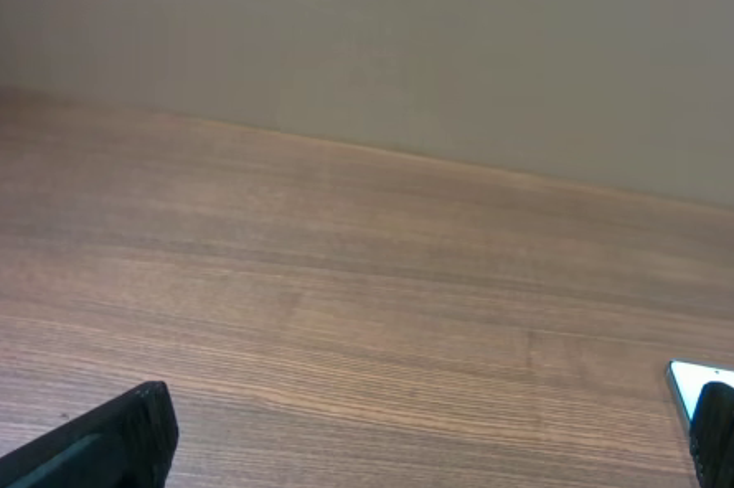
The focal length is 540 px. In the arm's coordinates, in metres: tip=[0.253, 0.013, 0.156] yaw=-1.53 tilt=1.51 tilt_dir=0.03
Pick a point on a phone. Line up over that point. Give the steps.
Phone: at (690, 376)
Where the gripper would land: below the picture
Gap right in the picture ≈ 0.203 m
Gap up in the picture ≈ 0.199 m
Picture right, in the arm's axes = (cos(yaw), sin(yaw)) = (cos(-1.53), sin(-1.53)) = (0.041, -0.999)
Picture up, in the arm's axes = (-sin(yaw), cos(yaw)) = (0.999, 0.041)
Move = gap right × picture right + gap up × picture up = 0.203 × (0.041, -0.999) + 0.199 × (0.999, 0.041) = (0.207, -0.195) m
Goal = tip + move = (0.253, 0.013) + (0.207, -0.195) = (0.460, -0.182) m
Length of the move = √(0.207² + (-0.195)²) = 0.284 m
Already lined up (within 0.02 m)? 0.284 ≥ 0.02, so no
